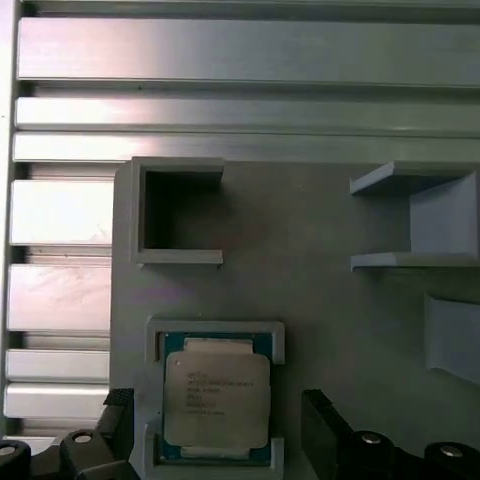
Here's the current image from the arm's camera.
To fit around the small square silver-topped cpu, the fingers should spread 43 mm.
